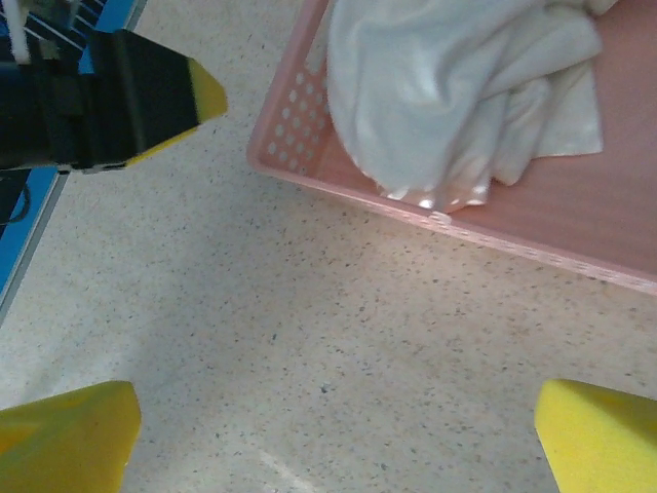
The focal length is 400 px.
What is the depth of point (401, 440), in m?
0.29
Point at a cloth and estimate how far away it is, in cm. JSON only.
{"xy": [453, 91], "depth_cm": 25.3}
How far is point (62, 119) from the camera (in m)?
0.19
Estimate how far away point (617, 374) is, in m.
0.25
